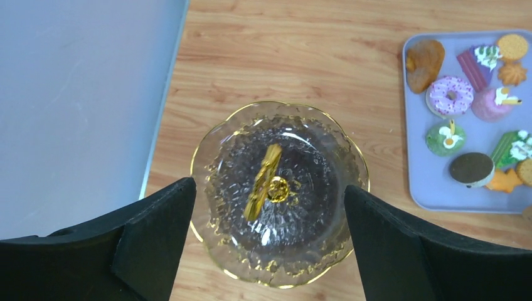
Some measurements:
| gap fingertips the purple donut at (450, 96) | 43.8cm |
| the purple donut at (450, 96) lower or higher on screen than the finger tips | higher |
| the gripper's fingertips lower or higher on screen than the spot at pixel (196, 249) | higher |
